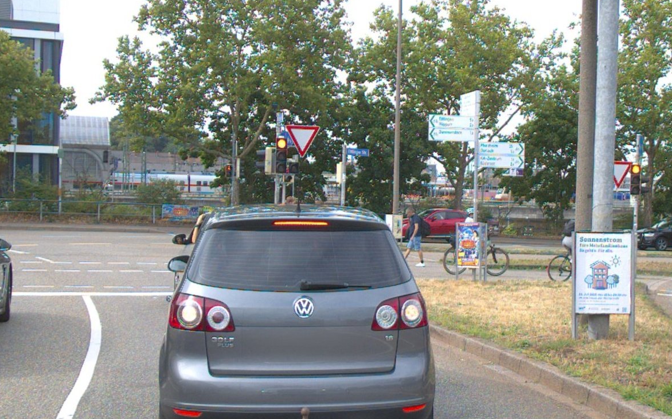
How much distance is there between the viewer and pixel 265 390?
523 centimetres

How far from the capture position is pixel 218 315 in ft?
17.8

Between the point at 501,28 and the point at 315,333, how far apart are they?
44293 mm

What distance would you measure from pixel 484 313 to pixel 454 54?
3771 cm

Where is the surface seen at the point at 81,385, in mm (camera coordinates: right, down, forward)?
(-2211, 1465, 8140)

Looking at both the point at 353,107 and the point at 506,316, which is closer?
the point at 506,316

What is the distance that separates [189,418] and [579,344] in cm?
529

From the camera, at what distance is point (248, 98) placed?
45.1 m

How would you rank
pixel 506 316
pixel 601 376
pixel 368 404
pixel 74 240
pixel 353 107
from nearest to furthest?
1. pixel 368 404
2. pixel 601 376
3. pixel 506 316
4. pixel 74 240
5. pixel 353 107

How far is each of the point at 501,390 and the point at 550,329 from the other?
2.93 metres

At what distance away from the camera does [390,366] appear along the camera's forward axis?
5.37 meters

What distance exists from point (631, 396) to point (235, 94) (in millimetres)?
36278

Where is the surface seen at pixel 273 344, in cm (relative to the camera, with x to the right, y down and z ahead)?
(-36, 75, 536)

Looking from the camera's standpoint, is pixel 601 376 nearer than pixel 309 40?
Yes

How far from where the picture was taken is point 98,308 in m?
14.0

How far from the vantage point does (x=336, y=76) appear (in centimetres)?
4576

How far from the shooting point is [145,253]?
89.8 feet

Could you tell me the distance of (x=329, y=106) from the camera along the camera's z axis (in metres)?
45.2

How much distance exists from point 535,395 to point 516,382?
61 centimetres

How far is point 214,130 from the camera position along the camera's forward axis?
152ft

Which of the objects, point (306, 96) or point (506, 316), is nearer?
point (506, 316)

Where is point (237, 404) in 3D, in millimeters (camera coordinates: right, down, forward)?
(-557, 1053, 5256)

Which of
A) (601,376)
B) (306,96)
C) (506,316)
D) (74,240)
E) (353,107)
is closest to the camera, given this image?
(601,376)
